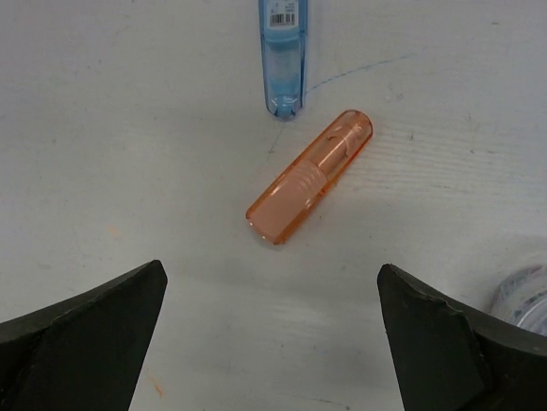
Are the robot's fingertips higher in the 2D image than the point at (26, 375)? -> yes
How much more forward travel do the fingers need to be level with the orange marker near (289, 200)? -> about 57 millimeters
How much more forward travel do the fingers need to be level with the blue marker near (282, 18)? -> about 125 millimeters
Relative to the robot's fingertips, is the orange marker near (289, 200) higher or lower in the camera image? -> higher
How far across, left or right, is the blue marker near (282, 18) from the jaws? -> right by 4 millimeters
